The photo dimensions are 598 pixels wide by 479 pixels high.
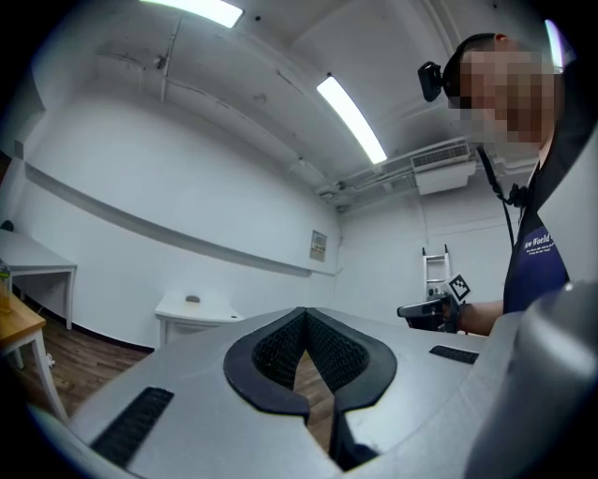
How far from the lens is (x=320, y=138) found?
206.2 cm

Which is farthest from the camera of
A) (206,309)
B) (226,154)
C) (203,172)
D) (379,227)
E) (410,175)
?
(379,227)

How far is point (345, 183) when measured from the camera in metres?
2.412

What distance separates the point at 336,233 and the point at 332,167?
153.5 cm

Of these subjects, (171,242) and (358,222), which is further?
(358,222)

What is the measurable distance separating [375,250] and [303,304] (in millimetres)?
1827

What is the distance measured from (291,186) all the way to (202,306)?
241.3 centimetres

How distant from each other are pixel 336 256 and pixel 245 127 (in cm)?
311.9

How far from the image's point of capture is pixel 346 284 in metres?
2.933

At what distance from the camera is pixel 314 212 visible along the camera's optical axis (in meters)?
2.965

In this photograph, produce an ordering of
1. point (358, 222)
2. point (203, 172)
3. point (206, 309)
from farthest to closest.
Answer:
point (358, 222) > point (203, 172) > point (206, 309)

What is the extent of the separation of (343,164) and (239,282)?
2.786 metres

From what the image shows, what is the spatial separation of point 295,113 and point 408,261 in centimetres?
309.1

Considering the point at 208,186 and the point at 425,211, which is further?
the point at 425,211

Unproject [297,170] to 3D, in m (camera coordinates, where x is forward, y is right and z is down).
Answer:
(2.573, -0.031, -1.344)

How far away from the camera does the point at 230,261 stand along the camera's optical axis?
6.225 ft

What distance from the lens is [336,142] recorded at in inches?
81.80

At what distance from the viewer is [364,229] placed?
3.036 m

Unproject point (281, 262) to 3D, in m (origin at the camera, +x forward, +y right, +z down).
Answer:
(2.268, -0.282, 0.381)

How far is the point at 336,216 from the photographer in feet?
11.479

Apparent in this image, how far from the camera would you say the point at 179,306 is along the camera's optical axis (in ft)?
3.619

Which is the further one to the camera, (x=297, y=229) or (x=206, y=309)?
(x=297, y=229)

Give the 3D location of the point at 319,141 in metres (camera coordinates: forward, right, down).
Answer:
(2.117, 0.337, -1.684)
